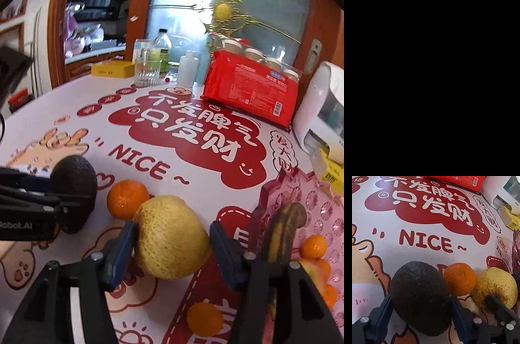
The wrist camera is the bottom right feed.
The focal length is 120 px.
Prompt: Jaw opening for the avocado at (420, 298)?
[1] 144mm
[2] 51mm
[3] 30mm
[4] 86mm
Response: [2]

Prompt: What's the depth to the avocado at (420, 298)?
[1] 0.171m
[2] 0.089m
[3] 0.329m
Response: [2]

